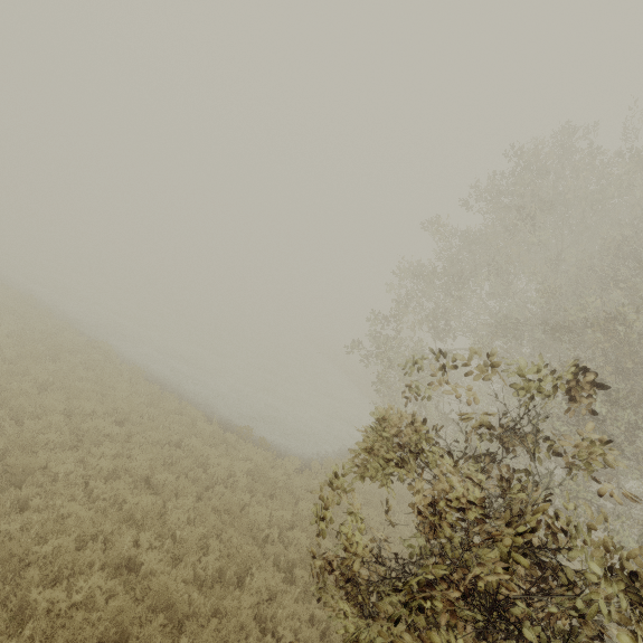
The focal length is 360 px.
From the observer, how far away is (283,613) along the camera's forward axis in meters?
6.45

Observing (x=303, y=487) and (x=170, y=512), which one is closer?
(x=170, y=512)

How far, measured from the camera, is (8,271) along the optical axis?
75.6 ft

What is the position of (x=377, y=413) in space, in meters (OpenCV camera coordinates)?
(0.73, 1.22, 4.69)

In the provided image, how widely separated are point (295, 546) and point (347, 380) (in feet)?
96.0

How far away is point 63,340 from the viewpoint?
46.1 feet

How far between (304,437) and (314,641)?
10.7 m

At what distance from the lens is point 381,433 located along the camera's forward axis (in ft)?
13.0

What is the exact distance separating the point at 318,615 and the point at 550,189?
15.1 m

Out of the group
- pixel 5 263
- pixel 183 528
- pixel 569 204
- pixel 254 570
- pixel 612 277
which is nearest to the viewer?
pixel 254 570

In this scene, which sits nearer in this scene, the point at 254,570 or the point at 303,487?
the point at 254,570

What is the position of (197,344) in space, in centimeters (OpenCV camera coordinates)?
(-926, 182, 2656)

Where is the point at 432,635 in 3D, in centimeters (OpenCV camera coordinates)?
(75, 214, 239)

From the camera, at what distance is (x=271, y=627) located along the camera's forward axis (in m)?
6.28

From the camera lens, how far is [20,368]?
10846 mm

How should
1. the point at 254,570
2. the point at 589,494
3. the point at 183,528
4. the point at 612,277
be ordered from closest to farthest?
the point at 254,570 → the point at 183,528 → the point at 589,494 → the point at 612,277

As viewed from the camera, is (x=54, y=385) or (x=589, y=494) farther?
(x=54, y=385)

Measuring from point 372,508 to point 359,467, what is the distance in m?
8.26
